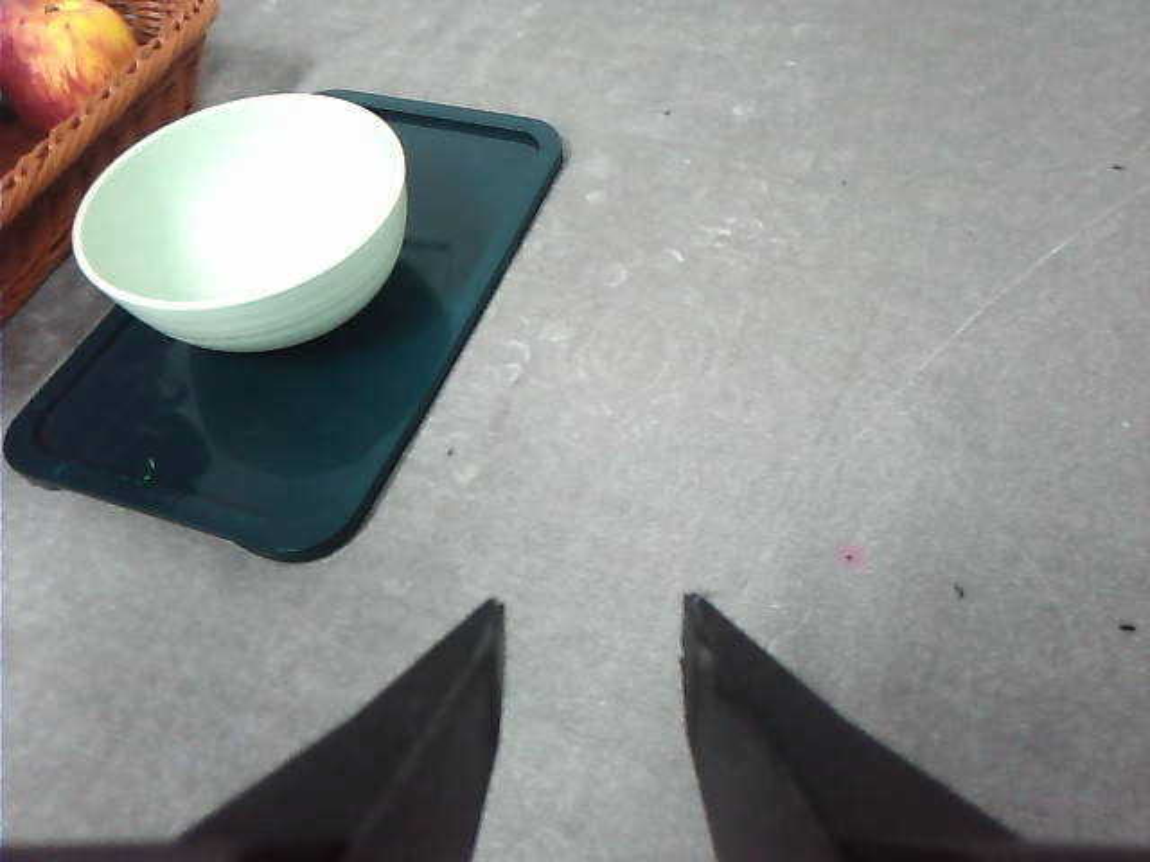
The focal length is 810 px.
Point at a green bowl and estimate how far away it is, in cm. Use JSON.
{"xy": [248, 216], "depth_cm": 38.4}
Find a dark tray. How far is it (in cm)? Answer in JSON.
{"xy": [441, 322], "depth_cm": 36.2}
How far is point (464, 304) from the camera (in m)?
0.364
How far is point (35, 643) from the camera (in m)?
0.291
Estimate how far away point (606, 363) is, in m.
0.349
